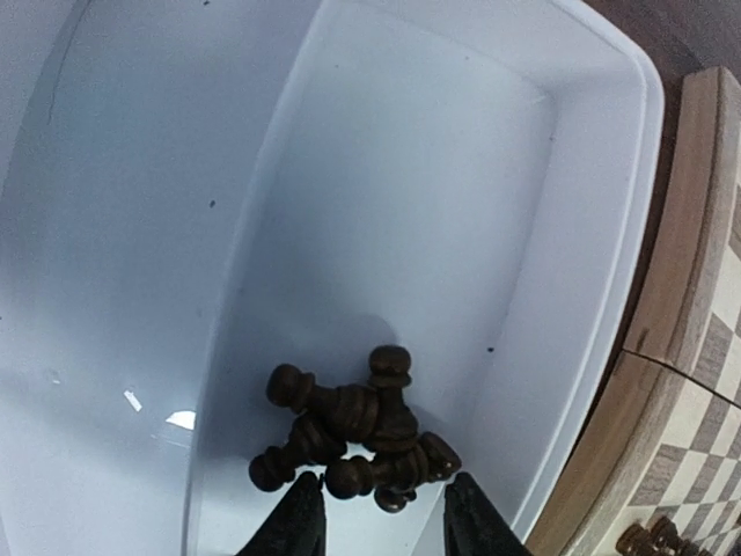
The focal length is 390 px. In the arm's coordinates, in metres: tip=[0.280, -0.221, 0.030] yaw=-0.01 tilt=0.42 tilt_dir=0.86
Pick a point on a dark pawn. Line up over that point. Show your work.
Dark pawn: pixel (309, 446)
Spot straight below the gripper: (383, 487)
Error right in the image ≈ -0.018 m
Error up in the image ≈ 0.013 m
Image right, in the arm's axes = (cos(yaw), sin(yaw)) = (cos(-0.01), sin(-0.01)) = (1.000, -0.010)
Image up, in the arm's axes = (-sin(yaw), cos(yaw)) = (0.010, 1.000)
Move = error right · image right + error up · image up = -0.018 · (1.000, -0.010) + 0.013 · (0.010, 1.000) = (-0.018, 0.013) m
Target = tip + move = (0.280, -0.221) + (-0.018, 0.013) = (0.262, -0.208) m
Distance to move = √((-0.018)² + 0.013²) = 0.022 m
Lined up before moving (within 0.02 m)? 0.022 ≥ 0.02, so no
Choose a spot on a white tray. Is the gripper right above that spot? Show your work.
White tray: pixel (250, 185)
Spot straight below the gripper: (383, 487)
Error right in the image ≈ -0.031 m
Error up in the image ≈ 0.079 m
Image right, in the arm's axes = (cos(yaw), sin(yaw)) = (cos(-0.01), sin(-0.01)) = (1.000, -0.010)
Image up, in the arm's axes = (-sin(yaw), cos(yaw)) = (0.010, 1.000)
Move = error right · image right + error up · image up = -0.031 · (1.000, -0.010) + 0.079 · (0.010, 1.000) = (-0.030, 0.079) m
Target = tip + move = (0.280, -0.221) + (-0.030, 0.079) = (0.250, -0.142) m
Distance to move = √((-0.030)² + 0.079²) = 0.085 m
Lined up (within 0.02 m)? 0.085 ≥ 0.02, so no
